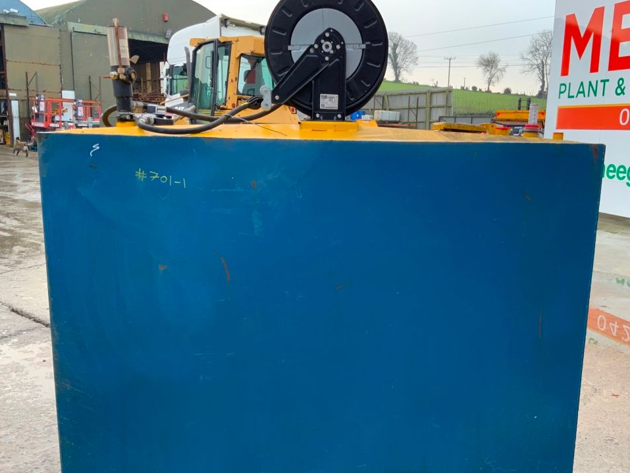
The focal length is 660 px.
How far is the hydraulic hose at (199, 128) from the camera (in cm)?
230.8
